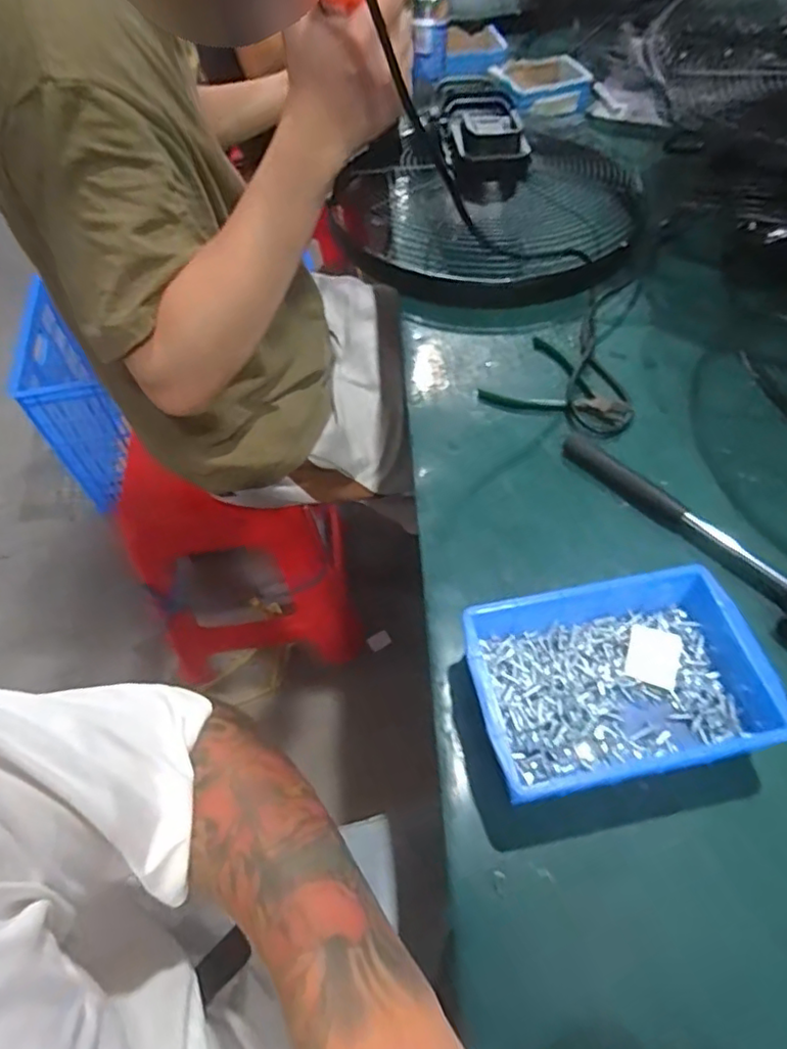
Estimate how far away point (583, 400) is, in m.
0.683
